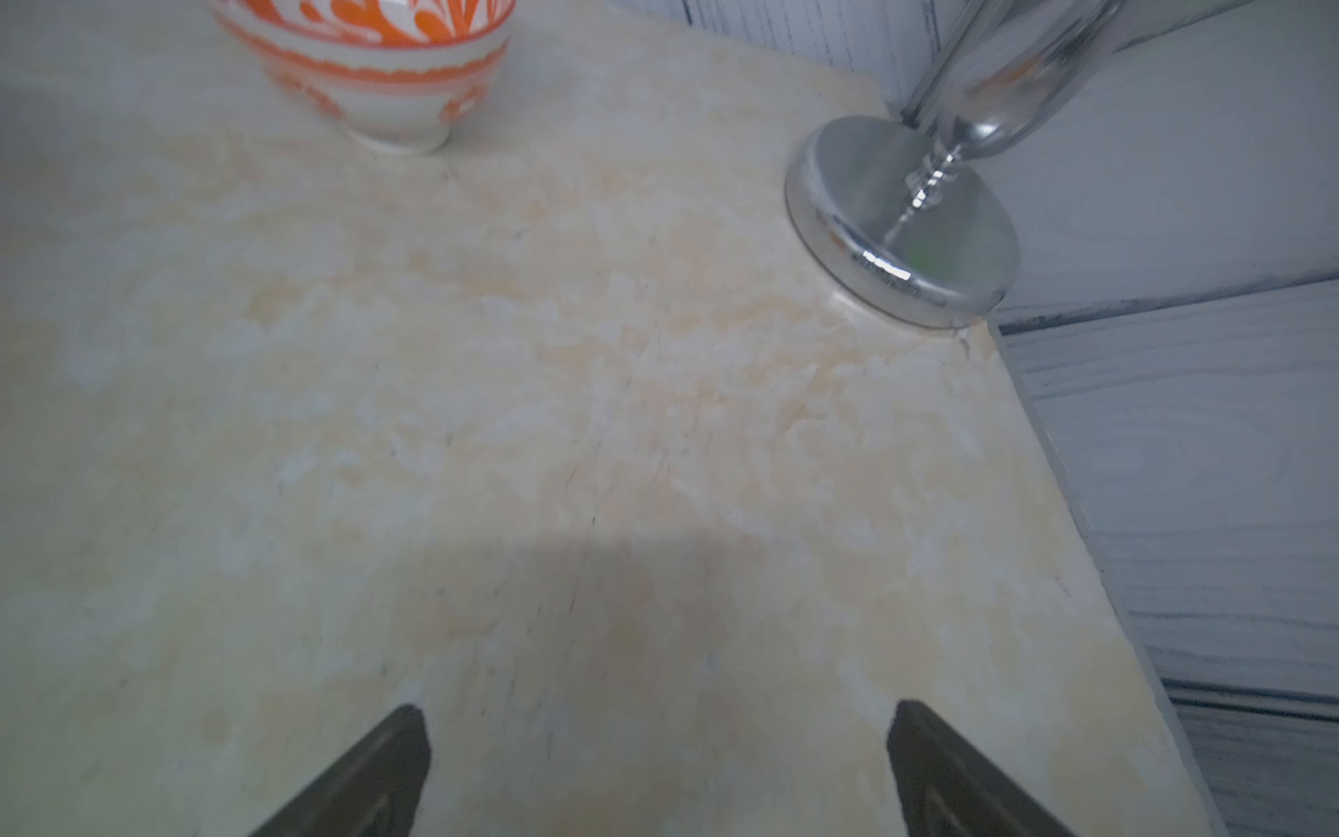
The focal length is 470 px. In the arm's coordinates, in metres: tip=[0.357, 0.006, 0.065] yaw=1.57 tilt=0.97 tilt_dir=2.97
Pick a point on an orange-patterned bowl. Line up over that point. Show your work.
Orange-patterned bowl: pixel (376, 65)
Spot straight below the gripper: (619, 704)
Offset right in the image ≈ -0.101 m
Offset up in the image ≈ 0.177 m
Image right, in the arm's axes = (cos(yaw), sin(yaw)) = (cos(1.57), sin(1.57)) = (0.001, 1.000)
Image up, in the arm's axes = (-sin(yaw), cos(yaw)) = (-1.000, 0.001)
Move = offset right * image right + offset up * image up = -0.101 * (0.001, 1.000) + 0.177 * (-1.000, 0.001) = (-0.177, -0.101) m
Goal = tip + move = (0.357, 0.006) + (-0.177, -0.101) = (0.180, -0.095) m
Distance to move = sqrt((-0.177)^2 + (-0.101)^2) = 0.204 m
Lined up to begin with (within 0.02 m)? 0.204 >= 0.02, so no
